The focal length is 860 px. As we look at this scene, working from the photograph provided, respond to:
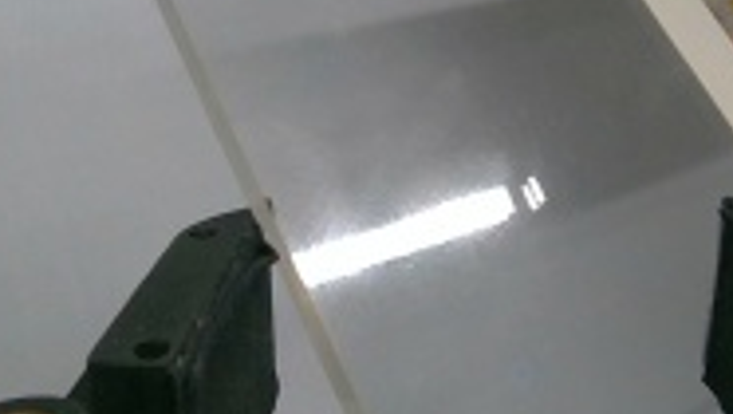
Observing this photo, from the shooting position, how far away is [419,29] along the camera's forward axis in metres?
0.231

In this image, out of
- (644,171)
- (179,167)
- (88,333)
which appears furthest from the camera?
(644,171)

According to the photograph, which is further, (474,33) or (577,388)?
(474,33)

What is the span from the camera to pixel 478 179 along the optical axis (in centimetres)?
20.4

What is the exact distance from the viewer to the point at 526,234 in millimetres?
198

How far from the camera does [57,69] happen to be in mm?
199

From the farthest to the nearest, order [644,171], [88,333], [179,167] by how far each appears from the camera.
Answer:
[644,171]
[179,167]
[88,333]

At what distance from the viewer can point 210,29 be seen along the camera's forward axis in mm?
216

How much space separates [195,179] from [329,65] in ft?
0.161

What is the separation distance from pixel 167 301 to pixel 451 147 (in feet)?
0.443

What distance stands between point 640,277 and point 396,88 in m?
0.076

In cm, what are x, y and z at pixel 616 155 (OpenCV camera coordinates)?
(6.5, -1.3, 21.9)

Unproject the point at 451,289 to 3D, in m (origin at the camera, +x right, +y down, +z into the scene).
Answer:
(0.018, 0.018, 0.184)

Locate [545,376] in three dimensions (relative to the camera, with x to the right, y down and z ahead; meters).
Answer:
(0.038, 0.035, 0.177)

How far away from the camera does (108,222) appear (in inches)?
6.99

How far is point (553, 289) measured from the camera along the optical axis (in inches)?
7.49

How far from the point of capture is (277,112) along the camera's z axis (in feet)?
0.667

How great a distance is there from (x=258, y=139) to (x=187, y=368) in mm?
129

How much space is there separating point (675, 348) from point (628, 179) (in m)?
0.047

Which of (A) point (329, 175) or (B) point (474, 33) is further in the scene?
(B) point (474, 33)

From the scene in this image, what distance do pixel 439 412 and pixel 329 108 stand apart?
0.259 feet

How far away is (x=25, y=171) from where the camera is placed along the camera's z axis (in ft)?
0.591
